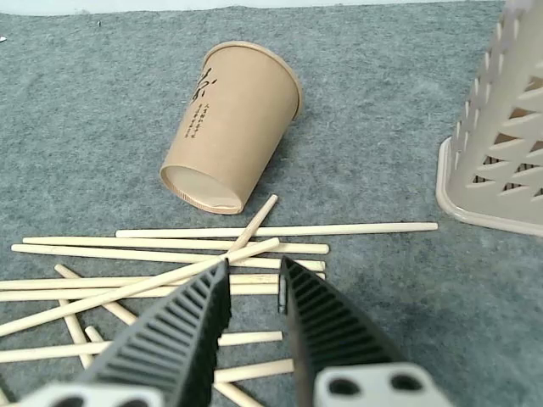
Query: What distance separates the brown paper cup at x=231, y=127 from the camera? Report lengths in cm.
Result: 20.6
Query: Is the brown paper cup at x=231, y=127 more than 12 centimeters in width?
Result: no
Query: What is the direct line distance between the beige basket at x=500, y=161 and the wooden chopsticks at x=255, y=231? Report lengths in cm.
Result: 12.7
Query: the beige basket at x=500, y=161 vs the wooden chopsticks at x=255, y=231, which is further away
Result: wooden chopsticks
